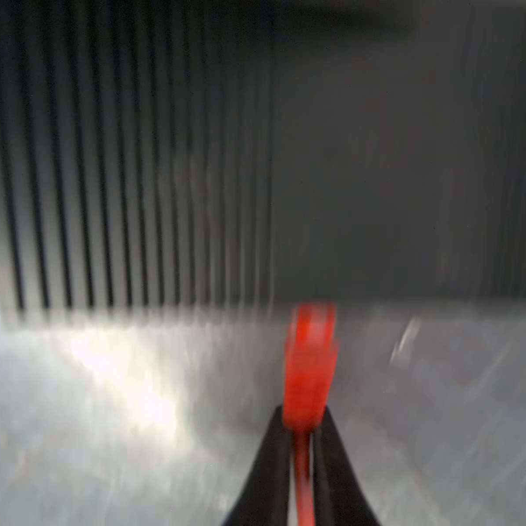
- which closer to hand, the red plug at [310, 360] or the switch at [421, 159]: red plug
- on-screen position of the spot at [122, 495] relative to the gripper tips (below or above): below
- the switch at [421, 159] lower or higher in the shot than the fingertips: higher
